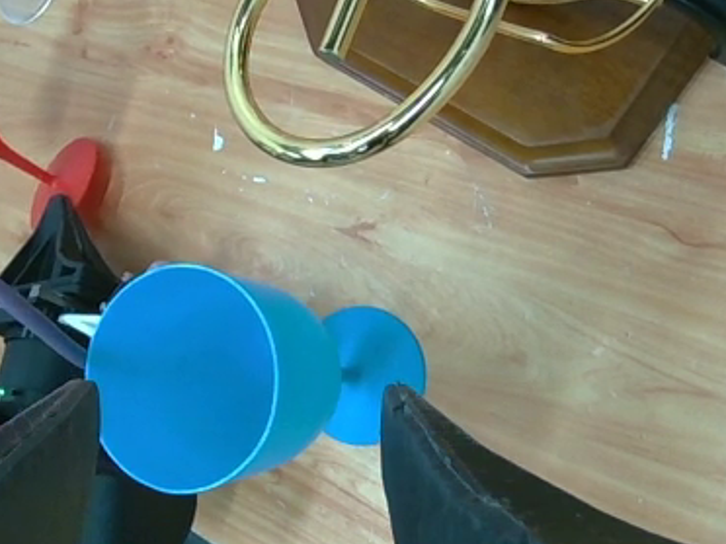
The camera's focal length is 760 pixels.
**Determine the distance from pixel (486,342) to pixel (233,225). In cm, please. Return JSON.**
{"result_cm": 17.0}

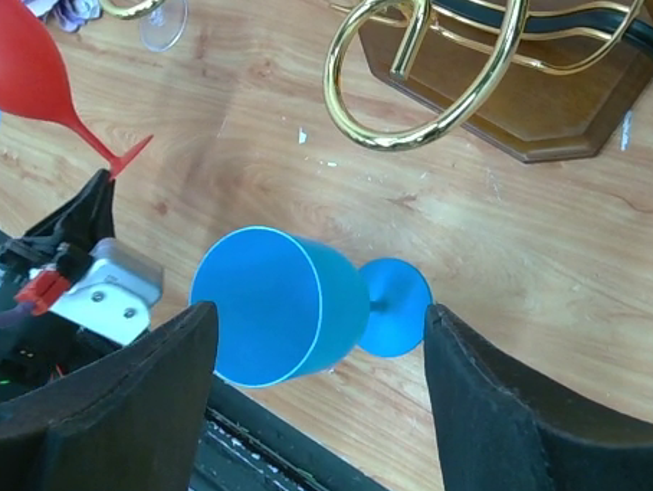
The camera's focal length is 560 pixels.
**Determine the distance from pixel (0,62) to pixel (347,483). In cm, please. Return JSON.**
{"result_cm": 40.2}

